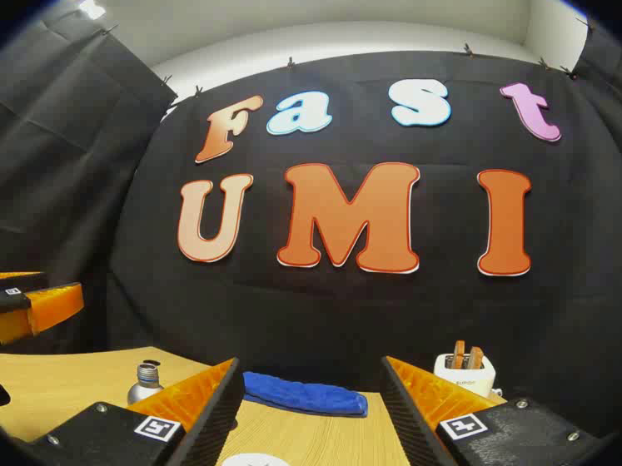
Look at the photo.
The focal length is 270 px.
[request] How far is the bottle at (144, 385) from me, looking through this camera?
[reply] Around 22.5 cm.
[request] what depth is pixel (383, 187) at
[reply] Around 65.5 cm.
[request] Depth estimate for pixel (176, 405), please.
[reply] Around 8.0 cm.
